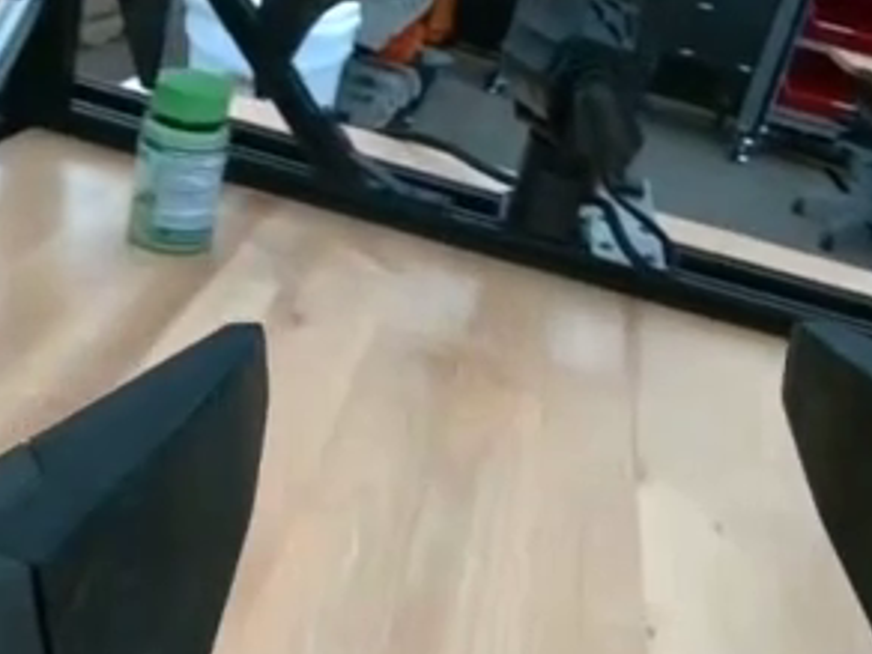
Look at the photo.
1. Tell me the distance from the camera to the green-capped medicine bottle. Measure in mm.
528
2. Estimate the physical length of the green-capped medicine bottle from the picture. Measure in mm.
105
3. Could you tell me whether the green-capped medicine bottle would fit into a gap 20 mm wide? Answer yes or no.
No.
